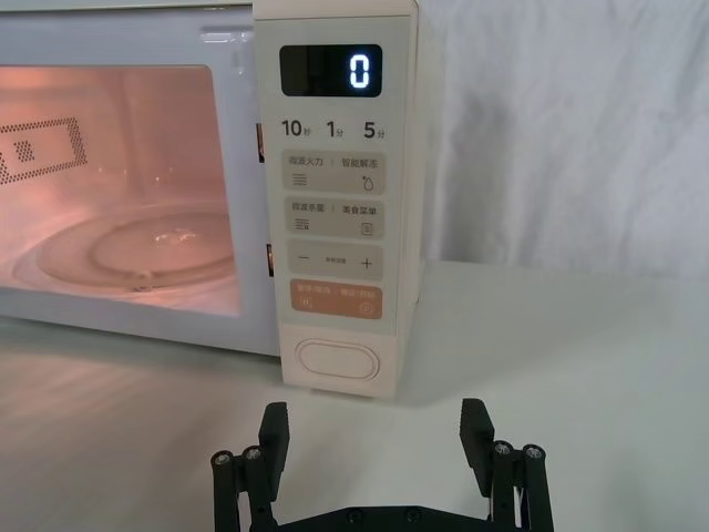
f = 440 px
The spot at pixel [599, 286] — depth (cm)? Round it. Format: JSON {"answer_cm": 48}
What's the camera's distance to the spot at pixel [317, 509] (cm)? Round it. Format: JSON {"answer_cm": 24}
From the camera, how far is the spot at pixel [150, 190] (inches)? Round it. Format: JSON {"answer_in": 23}
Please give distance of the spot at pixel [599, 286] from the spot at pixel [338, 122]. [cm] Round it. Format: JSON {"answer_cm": 39}
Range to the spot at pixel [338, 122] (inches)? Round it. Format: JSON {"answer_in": 9}
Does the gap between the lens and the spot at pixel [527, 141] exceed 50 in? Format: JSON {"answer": false}
